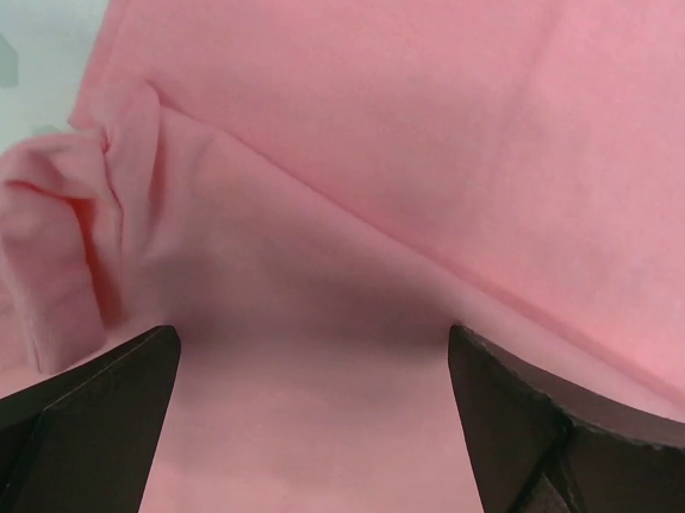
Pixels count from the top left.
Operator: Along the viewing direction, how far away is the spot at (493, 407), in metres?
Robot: 0.107 metres
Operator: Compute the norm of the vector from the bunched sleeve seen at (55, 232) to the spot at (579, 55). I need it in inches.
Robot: 6.4 inches
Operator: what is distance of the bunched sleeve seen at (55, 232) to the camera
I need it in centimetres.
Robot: 13.4 centimetres
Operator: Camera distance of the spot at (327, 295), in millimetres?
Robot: 153 millimetres
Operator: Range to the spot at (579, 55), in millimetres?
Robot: 136 millimetres
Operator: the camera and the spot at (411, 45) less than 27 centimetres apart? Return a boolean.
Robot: True
